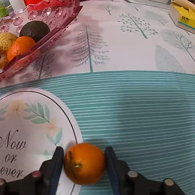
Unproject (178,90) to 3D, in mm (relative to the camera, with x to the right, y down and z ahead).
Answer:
(119, -15, 159)

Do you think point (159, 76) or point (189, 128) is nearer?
point (189, 128)

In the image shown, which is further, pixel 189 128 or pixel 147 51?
pixel 147 51

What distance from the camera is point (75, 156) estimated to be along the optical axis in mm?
94

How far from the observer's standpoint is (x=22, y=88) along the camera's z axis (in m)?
0.173

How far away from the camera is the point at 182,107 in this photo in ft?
0.481

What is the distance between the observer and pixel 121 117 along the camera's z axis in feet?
0.471

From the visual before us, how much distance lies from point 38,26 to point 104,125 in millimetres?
185

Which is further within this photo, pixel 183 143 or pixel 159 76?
pixel 159 76

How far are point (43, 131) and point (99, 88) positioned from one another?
0.289 ft

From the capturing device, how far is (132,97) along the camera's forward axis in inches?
6.12

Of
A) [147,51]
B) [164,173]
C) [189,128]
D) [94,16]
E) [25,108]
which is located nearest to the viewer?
[164,173]

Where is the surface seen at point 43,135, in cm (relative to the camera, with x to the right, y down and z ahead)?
(-6.3, 4.4, 13.5)

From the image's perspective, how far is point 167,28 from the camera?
25.3cm

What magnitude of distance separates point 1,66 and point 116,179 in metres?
0.211

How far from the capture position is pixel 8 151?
12.4 cm

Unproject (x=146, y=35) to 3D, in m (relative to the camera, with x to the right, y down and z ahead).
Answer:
(0.102, -0.130, 0.227)

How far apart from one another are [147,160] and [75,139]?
8.4cm

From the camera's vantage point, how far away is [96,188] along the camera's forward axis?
0.344ft

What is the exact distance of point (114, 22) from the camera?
10.03 inches

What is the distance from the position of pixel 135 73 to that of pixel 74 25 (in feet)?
0.614

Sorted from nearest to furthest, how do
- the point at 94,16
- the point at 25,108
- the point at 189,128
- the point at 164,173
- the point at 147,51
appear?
the point at 164,173 → the point at 189,128 → the point at 25,108 → the point at 147,51 → the point at 94,16

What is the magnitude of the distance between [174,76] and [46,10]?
0.983ft
